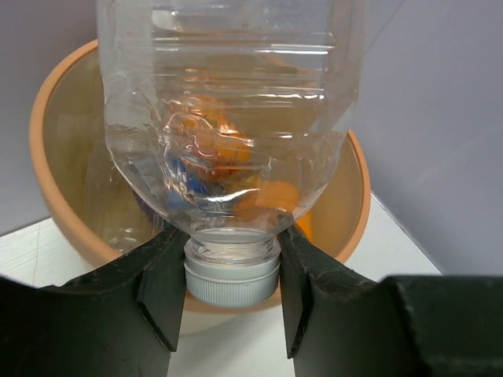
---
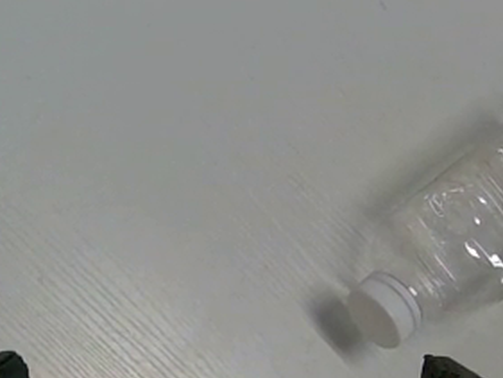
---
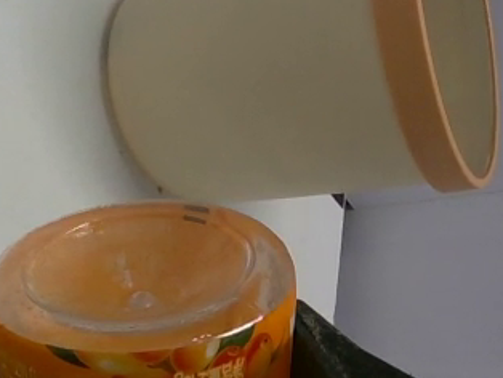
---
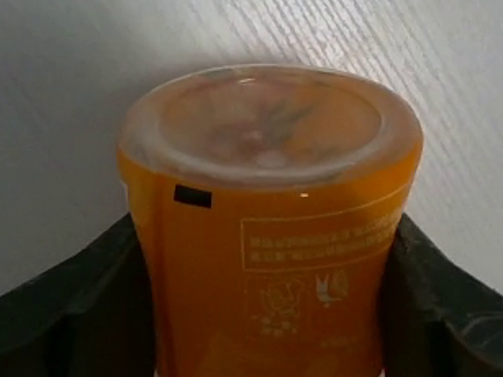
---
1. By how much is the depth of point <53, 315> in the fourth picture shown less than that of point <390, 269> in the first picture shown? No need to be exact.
442 mm
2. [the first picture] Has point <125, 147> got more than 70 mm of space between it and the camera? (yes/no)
Yes
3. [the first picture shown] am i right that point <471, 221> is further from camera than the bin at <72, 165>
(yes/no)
Yes
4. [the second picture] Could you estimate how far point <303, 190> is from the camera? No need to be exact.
About 435 mm
